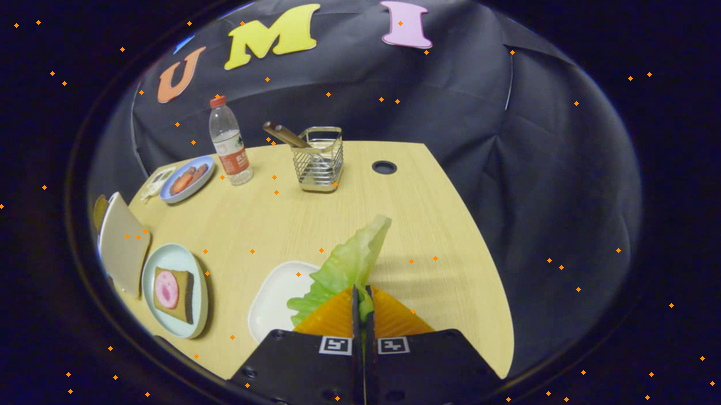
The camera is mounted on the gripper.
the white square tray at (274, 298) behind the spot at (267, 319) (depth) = 0.9 inches
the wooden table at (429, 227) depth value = 11.4 inches
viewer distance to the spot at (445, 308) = 7.0 inches
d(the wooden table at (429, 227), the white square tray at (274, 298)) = 10.2 inches
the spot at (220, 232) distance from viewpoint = 9.9 inches
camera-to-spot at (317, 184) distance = 12.9 inches
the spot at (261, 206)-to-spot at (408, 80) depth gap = 6.9 inches
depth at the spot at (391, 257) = 9.6 inches
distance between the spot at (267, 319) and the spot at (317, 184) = 10.3 inches
